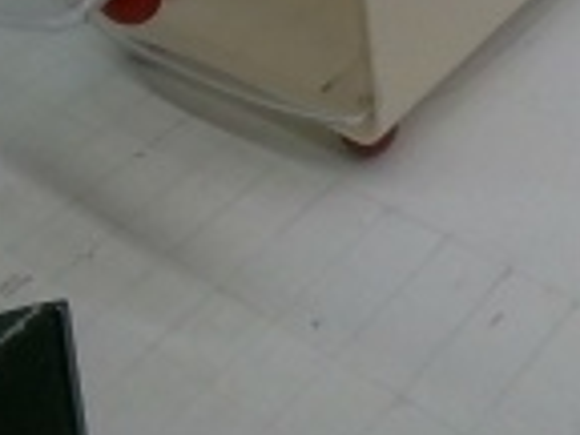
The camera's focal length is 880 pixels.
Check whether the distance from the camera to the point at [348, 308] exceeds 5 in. Yes
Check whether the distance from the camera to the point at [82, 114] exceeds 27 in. No
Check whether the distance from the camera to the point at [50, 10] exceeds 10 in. No
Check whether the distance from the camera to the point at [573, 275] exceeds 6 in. Yes
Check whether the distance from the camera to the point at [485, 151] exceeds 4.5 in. Yes
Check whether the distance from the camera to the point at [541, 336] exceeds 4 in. Yes
